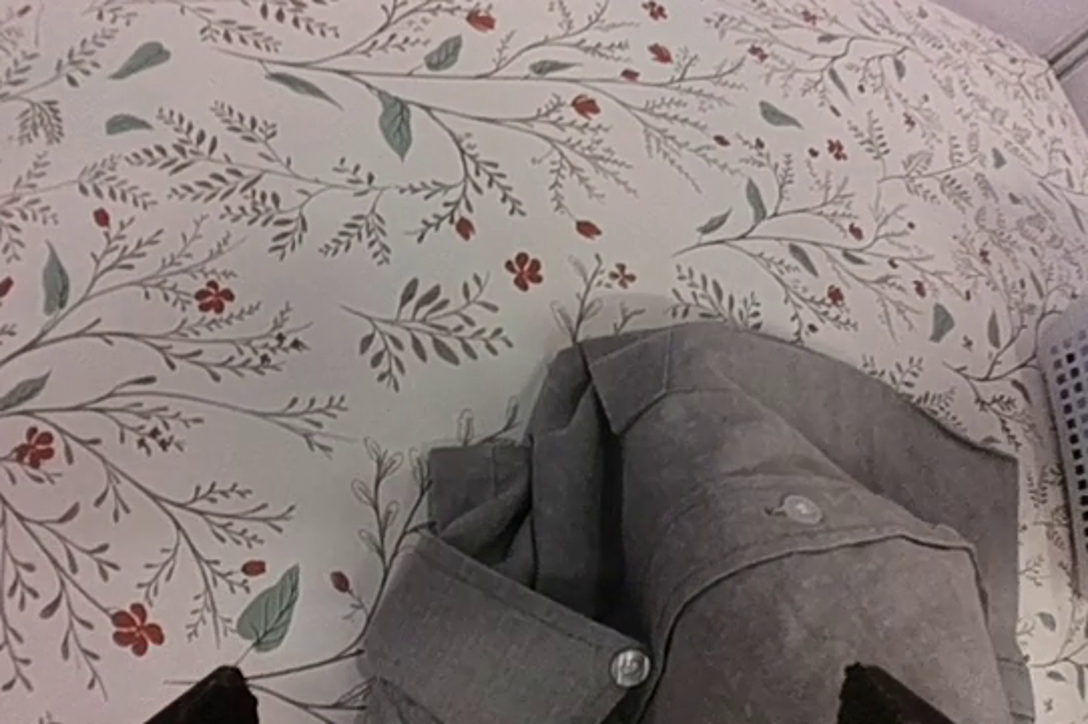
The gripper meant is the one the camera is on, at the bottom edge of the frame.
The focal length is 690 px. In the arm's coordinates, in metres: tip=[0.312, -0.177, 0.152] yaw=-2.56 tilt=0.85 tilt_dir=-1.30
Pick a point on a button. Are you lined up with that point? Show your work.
Button: pixel (629, 668)
Where the gripper would land if lowered vertically: (433, 662)
Gap right in the image ≈ 0.054 m
Gap up in the image ≈ -0.002 m
Image right, in the arm's axes = (cos(yaw), sin(yaw)) = (cos(-2.56), sin(-2.56)) = (-0.836, -0.549)
Image up, in the arm's axes = (-sin(yaw), cos(yaw)) = (0.549, -0.836)
Move = gap right × image right + gap up × image up = 0.054 × (-0.836, -0.549) + (-0.002) × (0.549, -0.836) = (-0.046, -0.028) m
New position = tip + move = (0.312, -0.177) + (-0.046, -0.028) = (0.266, -0.205) m
Length of the move = √((-0.046)² + (-0.028)²) = 0.054 m
Lined up (within 0.02 m)? 0.054 ≥ 0.02, so no
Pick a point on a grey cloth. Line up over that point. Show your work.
Grey cloth: pixel (719, 502)
Where the gripper would land if lowered vertically: (433, 662)
Gap right in the image ≈ 0.069 m
Gap up in the image ≈ 0.043 m
Image right, in the arm's axes = (cos(yaw), sin(yaw)) = (cos(-2.56), sin(-2.56)) = (-0.836, -0.549)
Image up, in the arm's axes = (-sin(yaw), cos(yaw)) = (0.549, -0.836)
Move = gap right × image right + gap up × image up = 0.069 × (-0.836, -0.549) + 0.043 × (0.549, -0.836) = (-0.034, -0.074) m
New position = tip + move = (0.312, -0.177) + (-0.034, -0.074) = (0.278, -0.251) m
Length of the move = √((-0.034)² + (-0.074)²) = 0.081 m
Lined up already (within 0.02 m)? 0.081 ≥ 0.02, so no
